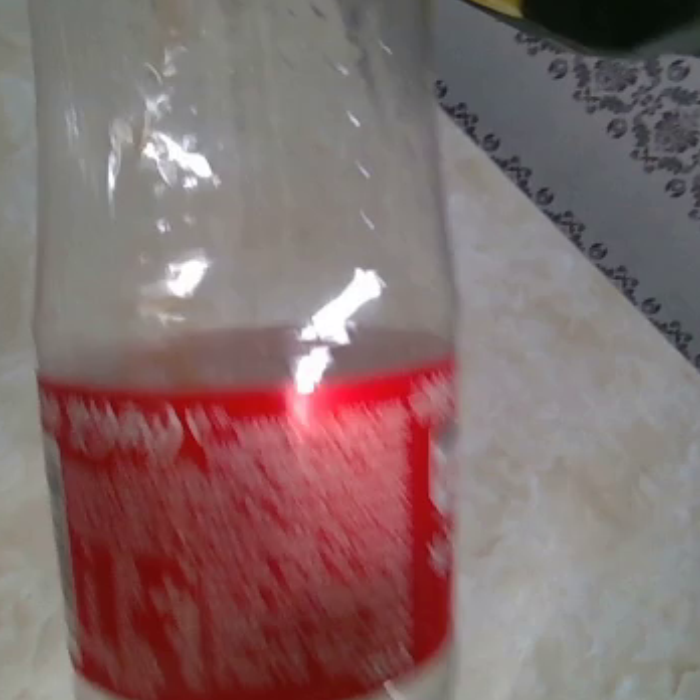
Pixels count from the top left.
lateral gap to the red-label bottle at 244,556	1 centimeter left.
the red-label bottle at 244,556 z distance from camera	10 centimeters.
